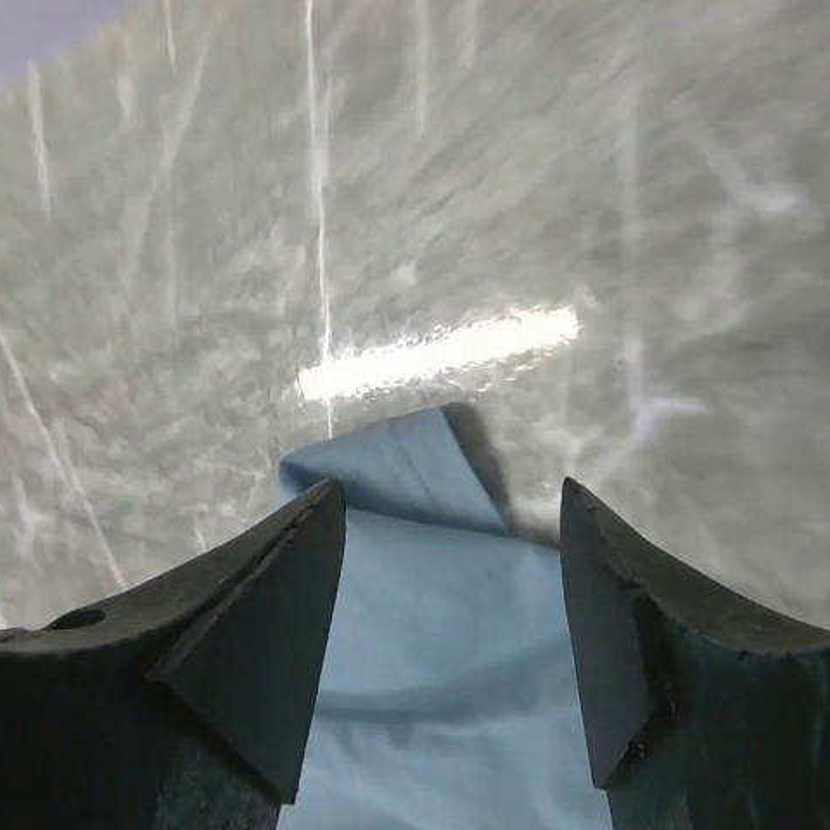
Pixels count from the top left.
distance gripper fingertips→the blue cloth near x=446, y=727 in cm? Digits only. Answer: 16.3
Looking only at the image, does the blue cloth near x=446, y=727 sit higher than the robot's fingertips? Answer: no
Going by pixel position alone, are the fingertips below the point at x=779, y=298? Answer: yes
